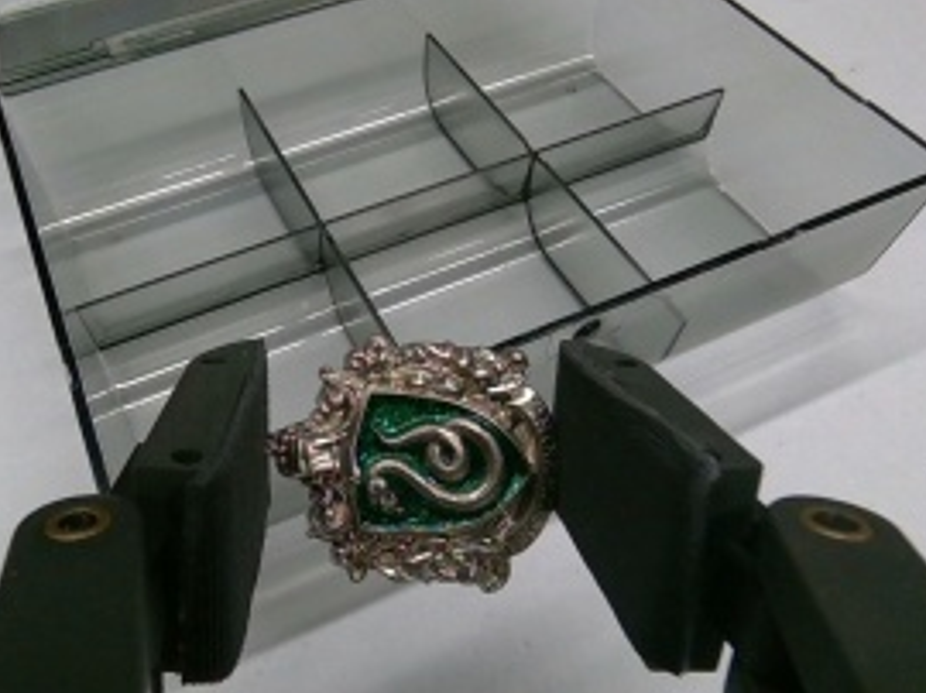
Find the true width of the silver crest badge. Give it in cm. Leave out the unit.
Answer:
3.5
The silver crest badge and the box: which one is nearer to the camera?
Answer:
silver crest badge
